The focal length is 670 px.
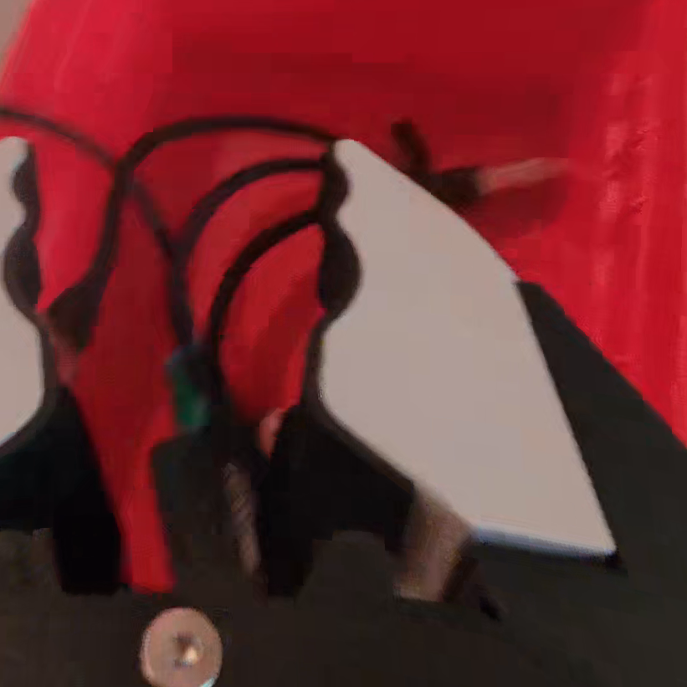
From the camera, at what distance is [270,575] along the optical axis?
25.7 cm

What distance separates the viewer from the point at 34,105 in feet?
0.713

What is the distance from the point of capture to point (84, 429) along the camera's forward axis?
278 millimetres

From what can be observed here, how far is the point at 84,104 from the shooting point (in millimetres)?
247

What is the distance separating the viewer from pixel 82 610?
0.055m

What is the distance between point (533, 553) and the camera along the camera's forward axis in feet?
0.237

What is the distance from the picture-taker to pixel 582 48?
28.1cm
